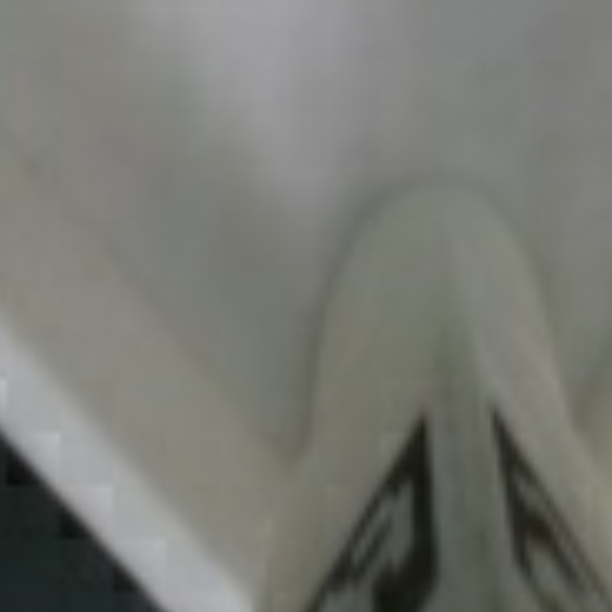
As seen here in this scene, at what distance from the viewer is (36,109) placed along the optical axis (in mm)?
147

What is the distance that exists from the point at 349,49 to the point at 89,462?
0.150 feet

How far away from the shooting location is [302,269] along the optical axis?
0.488 feet

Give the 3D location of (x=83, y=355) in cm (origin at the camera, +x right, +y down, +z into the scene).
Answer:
(-2.6, 0.3, 13.0)

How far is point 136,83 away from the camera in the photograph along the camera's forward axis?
5.72 inches

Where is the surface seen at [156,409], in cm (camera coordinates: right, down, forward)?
(-1.9, 0.7, 13.6)

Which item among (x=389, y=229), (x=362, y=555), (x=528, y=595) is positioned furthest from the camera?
(x=389, y=229)

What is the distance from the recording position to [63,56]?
145mm

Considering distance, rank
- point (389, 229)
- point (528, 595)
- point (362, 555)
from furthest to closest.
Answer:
point (389, 229) > point (362, 555) > point (528, 595)

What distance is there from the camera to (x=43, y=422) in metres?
0.125

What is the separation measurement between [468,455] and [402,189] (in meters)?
0.062

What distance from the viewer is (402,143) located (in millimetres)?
145

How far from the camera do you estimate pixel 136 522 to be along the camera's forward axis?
12.7 cm

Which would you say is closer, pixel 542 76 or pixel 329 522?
pixel 329 522

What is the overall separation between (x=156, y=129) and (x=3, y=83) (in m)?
0.020

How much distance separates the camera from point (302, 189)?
147 mm

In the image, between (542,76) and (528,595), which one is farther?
(542,76)

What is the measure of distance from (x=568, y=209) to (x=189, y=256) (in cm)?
5.3

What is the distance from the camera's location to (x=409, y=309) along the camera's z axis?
119 millimetres

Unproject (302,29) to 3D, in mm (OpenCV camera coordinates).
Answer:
(0, -21, 143)

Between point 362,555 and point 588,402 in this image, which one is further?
point 588,402

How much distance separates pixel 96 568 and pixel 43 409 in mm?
39

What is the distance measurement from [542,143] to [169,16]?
0.052m
